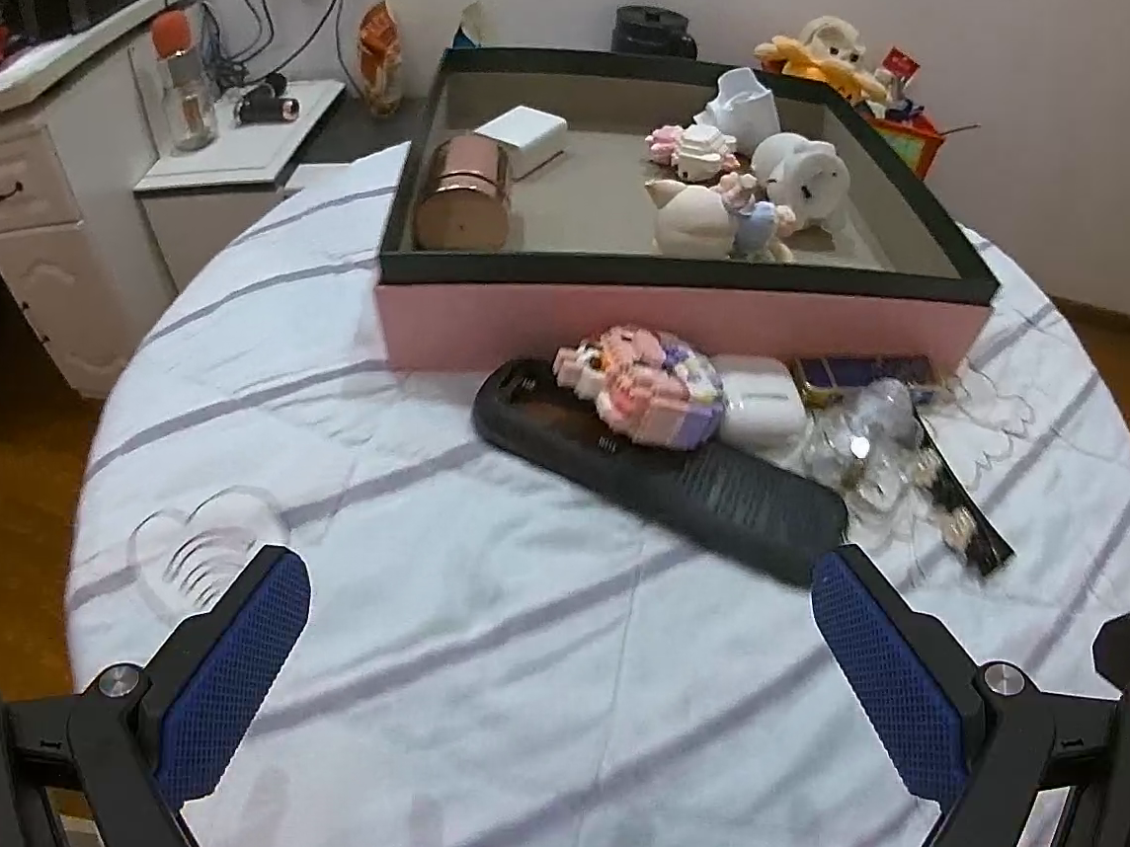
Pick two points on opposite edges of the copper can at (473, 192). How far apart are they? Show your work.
True size ~ 4.1 cm
Edge pixels: (420, 191), (508, 193)
Size in pixels = sqrt((508 - 420)**2 + (193 - 191)**2) = 88 px
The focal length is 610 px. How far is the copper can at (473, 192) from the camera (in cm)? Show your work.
Distance = focal length * true size / size in pixels = 610 * 4.1 / 88 = 28.4 cm
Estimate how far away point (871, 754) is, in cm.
15.3
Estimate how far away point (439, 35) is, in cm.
104.3
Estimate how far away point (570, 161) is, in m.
0.369
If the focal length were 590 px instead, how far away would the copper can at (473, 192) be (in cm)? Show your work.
Distance = focal length * true size / size in pixels = 590 * 4.1 / 88 = 27.5 cm
